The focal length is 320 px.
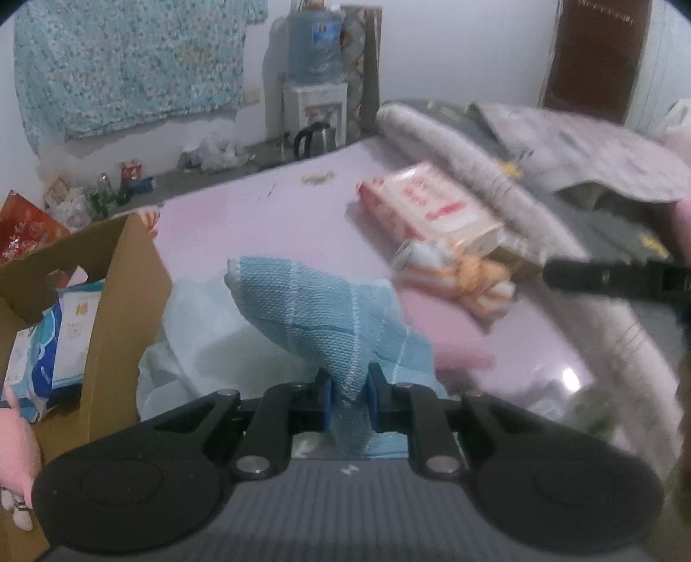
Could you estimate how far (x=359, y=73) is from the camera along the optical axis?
53.45 inches

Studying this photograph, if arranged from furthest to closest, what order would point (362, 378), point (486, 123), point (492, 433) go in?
point (486, 123) → point (362, 378) → point (492, 433)

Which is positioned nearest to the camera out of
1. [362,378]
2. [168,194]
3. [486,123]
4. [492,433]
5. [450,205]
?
[492,433]

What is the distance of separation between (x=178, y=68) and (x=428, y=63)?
1.382m

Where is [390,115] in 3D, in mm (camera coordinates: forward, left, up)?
(505, -70, 301)

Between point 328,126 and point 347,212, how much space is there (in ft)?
3.557

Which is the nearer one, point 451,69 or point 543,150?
point 543,150

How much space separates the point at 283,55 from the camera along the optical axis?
1298 millimetres

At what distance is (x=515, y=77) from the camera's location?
69.97 inches

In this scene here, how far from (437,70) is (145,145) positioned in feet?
5.638

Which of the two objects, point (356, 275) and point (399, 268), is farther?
point (356, 275)

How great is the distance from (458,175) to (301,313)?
36.5cm

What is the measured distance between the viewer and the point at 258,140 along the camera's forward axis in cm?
157.0

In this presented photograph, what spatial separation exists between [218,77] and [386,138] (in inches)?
47.97

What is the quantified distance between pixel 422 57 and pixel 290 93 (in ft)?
2.744

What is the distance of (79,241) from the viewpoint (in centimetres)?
25.6

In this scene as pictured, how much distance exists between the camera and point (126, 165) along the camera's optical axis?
1.275 m

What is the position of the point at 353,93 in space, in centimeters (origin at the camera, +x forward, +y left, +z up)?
(141.9, -1.6, 98.3)

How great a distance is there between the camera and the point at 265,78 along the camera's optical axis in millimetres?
1350

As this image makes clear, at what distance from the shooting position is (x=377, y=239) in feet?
1.292

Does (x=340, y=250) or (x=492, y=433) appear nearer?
(x=492, y=433)

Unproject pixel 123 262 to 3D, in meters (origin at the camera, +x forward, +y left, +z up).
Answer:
(0.213, 0.186, 0.019)

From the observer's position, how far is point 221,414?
0.075 meters
